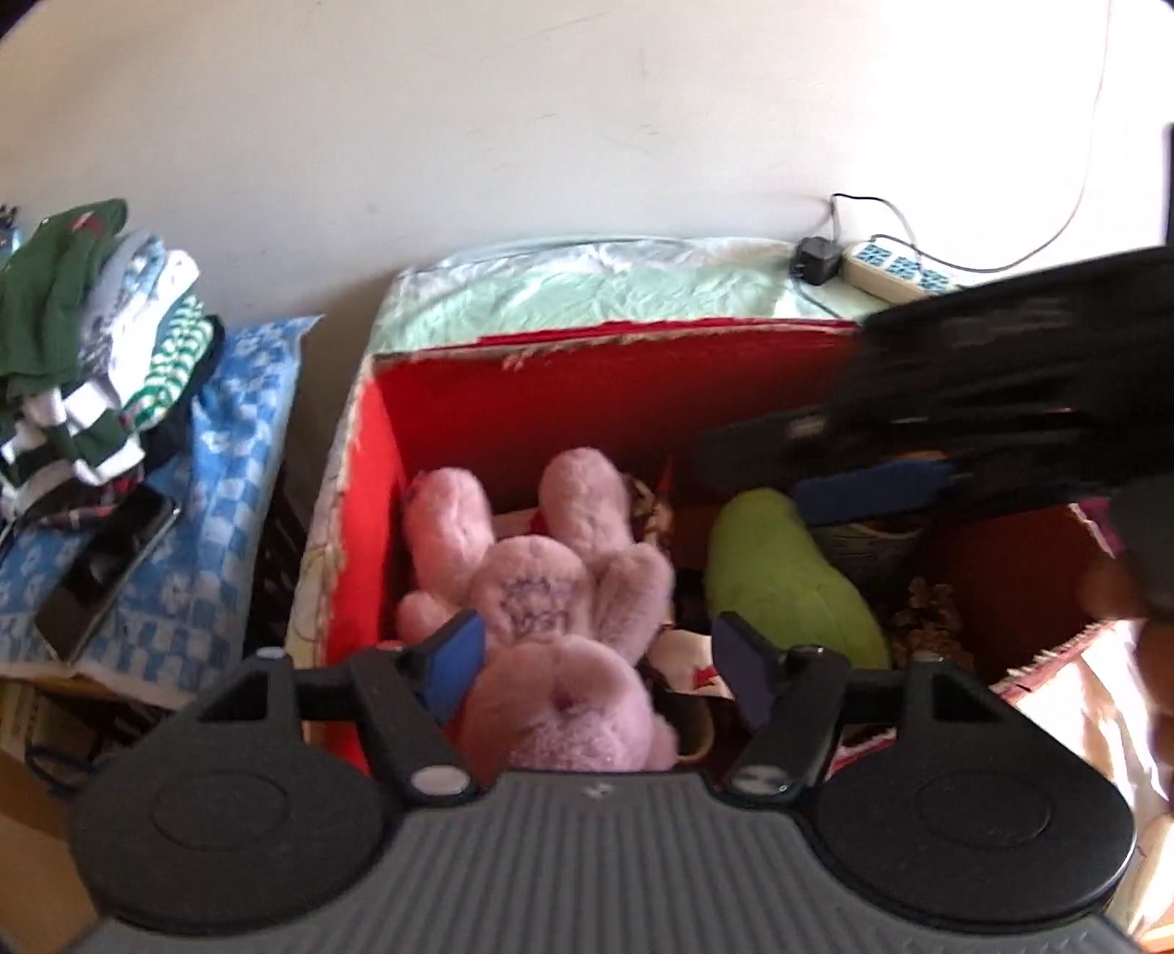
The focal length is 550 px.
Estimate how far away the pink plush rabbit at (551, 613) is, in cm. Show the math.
Real size ≈ 9.4 cm
Edge pixels: (398, 624), (668, 605)
Size in pixels = √((668 - 398)² + (624 - 605)²) = 271 px
Depth = focal length · real size / size in pixels = 550 · 9.4 / 271 = 19.1 cm
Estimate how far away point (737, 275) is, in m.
0.533
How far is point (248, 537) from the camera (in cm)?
32.2
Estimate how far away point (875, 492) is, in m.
0.162
